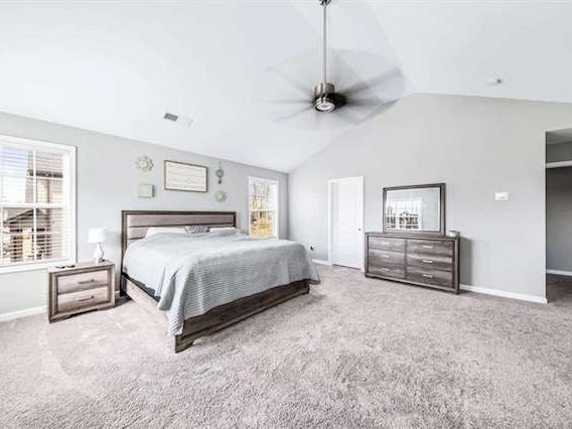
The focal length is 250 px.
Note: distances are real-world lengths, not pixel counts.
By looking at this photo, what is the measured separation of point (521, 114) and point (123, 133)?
5.73m

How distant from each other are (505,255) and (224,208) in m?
4.90

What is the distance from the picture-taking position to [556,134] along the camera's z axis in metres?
3.25

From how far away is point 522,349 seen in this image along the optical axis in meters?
2.09

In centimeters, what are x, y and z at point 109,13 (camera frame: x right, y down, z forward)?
(-146, -167, 215)

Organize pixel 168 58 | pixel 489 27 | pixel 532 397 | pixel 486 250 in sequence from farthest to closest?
pixel 486 250, pixel 168 58, pixel 489 27, pixel 532 397

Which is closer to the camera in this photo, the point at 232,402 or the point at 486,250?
the point at 232,402

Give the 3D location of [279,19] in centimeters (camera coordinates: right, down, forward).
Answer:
(-5, -194, 248)

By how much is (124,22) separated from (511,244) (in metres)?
5.28

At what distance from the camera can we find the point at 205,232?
4.40 m

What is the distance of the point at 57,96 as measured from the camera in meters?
2.94

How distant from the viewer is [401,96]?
4337 mm

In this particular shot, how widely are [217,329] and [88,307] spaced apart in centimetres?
179

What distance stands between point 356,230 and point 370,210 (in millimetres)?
569

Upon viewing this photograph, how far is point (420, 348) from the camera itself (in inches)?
85.9

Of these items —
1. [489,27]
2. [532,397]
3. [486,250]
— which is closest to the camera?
[532,397]

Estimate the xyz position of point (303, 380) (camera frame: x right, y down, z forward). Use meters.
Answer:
(0.14, 1.23, 1.84)

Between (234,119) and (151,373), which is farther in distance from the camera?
(234,119)

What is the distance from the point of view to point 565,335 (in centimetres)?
229

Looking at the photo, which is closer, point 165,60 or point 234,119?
point 165,60

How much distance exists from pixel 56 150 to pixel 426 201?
18.1ft

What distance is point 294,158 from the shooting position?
5829mm

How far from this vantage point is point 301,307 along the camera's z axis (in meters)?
3.19
